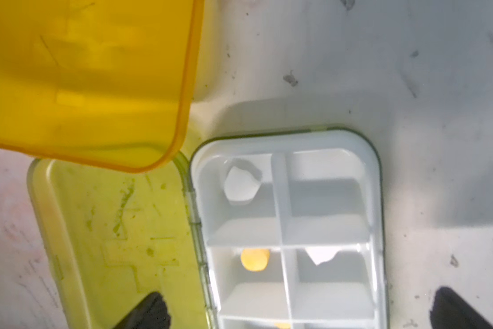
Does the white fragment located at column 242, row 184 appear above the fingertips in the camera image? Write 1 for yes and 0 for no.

1.

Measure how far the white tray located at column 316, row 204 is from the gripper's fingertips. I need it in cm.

I estimate 3.6 cm.

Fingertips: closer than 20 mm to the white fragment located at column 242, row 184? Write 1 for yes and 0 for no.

0

